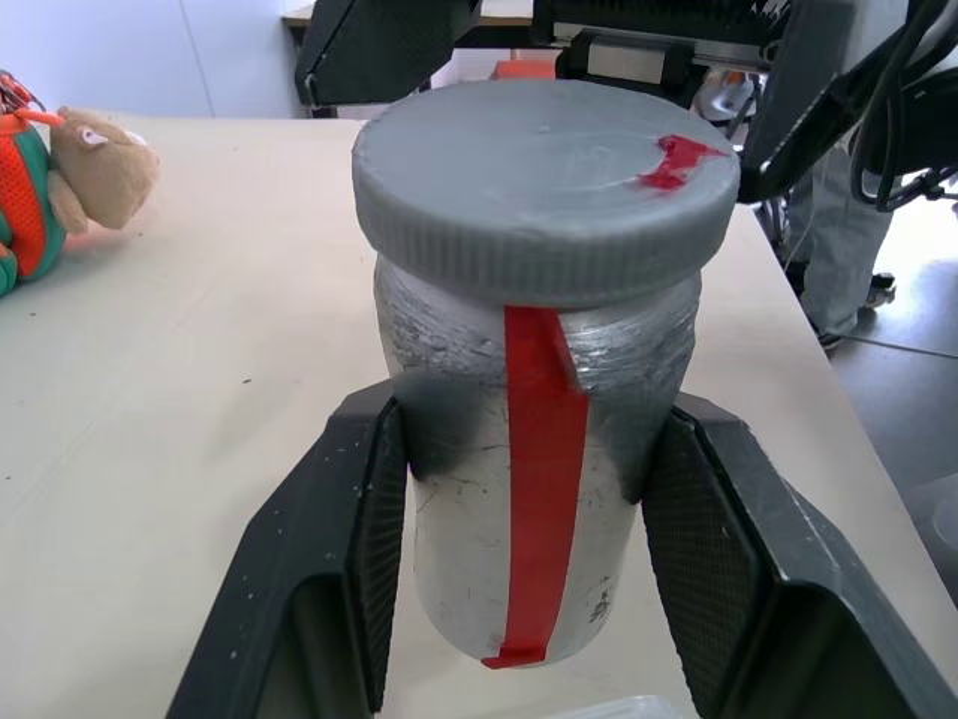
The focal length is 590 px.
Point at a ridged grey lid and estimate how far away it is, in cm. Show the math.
Location: (503, 190)
Edges: (355, 193), (735, 193)
Apparent span = 735 - 355 = 380 px
Actual span ≈ 4.3 cm
Distance from the camera = focal length × actual span / apparent span = 590 × 4.3 / 380 = 6.7 cm
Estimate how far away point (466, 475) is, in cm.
7.9
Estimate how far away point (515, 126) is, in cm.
7.8
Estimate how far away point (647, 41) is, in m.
0.138
